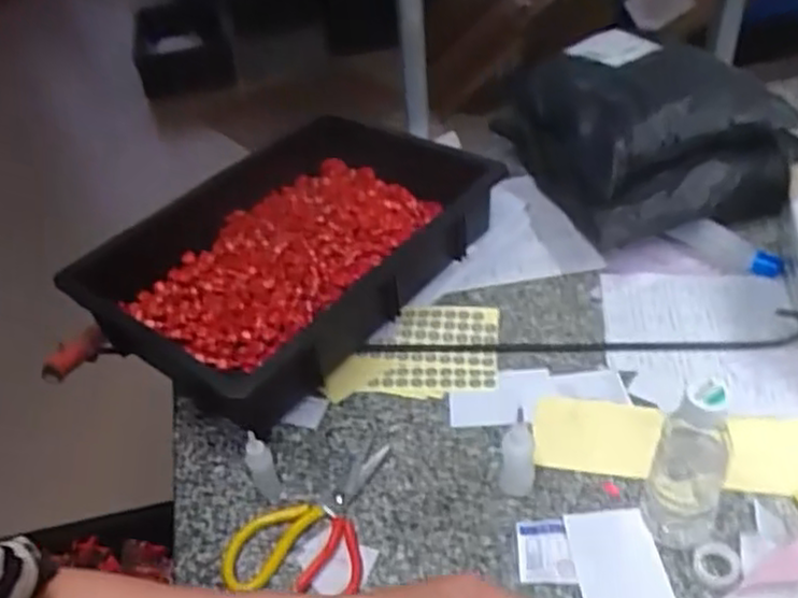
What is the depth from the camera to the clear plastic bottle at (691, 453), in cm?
62.8
